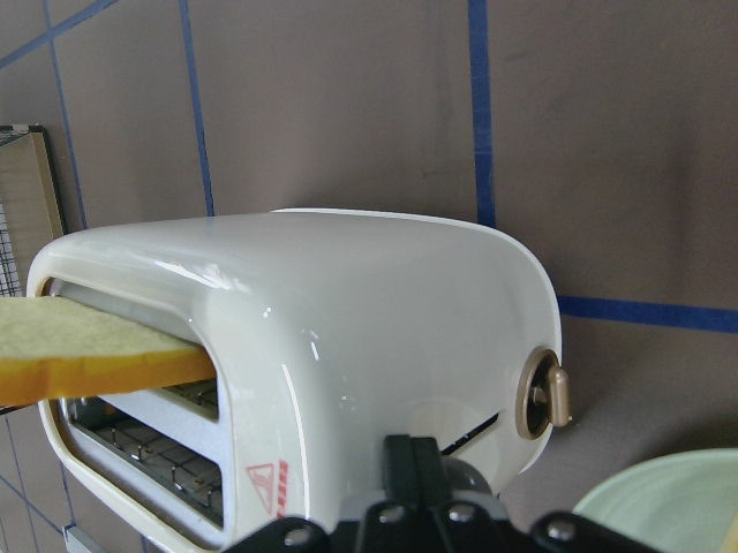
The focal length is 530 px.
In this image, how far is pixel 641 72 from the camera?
220 millimetres

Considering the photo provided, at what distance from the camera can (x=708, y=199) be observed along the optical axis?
214mm

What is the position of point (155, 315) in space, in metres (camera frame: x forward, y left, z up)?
(0.191, 0.079, -0.015)

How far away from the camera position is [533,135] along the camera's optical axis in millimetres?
254

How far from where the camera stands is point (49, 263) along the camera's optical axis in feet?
0.766

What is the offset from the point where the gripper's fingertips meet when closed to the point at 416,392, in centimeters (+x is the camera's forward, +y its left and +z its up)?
(0.9, -0.2, 2.2)

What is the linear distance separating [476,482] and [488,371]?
2.39 inches

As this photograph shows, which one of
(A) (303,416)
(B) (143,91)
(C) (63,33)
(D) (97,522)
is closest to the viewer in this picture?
(A) (303,416)

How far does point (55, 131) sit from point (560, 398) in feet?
1.961

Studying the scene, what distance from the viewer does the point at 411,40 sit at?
0.284 m

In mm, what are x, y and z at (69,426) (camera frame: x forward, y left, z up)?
(265, 153, -77)

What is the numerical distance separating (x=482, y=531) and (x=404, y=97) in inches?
9.44

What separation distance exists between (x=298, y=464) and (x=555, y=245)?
169 mm

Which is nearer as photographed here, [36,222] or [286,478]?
[286,478]

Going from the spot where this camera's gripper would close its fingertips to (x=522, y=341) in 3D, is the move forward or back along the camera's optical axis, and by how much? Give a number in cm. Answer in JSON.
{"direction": "forward", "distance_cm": 5.9}

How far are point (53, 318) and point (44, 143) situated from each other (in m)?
0.504

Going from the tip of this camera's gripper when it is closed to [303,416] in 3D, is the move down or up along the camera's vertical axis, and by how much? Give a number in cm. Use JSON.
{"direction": "up", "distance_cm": 2.1}

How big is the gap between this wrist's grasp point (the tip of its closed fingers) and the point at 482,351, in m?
0.056

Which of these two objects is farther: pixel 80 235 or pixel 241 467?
pixel 80 235

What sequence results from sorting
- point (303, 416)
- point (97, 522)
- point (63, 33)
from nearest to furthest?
point (303, 416) < point (63, 33) < point (97, 522)

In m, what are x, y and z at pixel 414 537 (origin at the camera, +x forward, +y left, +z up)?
(0.106, -0.008, -0.053)

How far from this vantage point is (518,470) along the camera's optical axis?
0.743ft

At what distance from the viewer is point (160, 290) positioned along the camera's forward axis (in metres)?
0.178

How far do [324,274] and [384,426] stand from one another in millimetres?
50

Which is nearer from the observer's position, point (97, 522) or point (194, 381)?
point (194, 381)

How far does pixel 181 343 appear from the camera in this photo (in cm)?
18.6

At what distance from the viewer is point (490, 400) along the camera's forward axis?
19.9 cm
